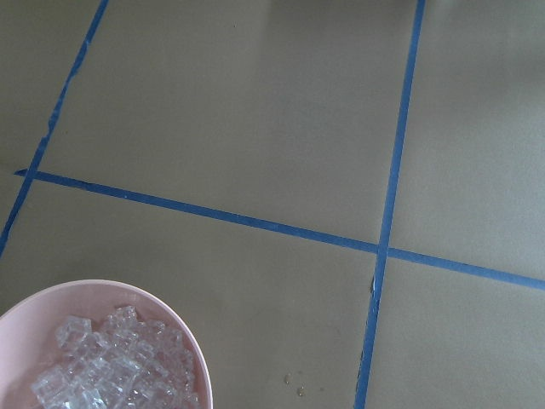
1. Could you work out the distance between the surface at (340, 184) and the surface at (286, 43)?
About 7.8in.
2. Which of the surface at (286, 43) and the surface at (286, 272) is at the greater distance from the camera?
The surface at (286, 43).
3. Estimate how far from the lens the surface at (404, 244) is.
About 16.9in.
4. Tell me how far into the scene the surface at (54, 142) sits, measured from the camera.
About 18.0in.
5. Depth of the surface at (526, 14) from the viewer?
About 20.3in.
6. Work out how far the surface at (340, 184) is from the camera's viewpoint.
About 17.6in.
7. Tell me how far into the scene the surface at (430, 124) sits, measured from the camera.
About 18.5in.
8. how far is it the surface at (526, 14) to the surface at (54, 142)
About 24.3in.
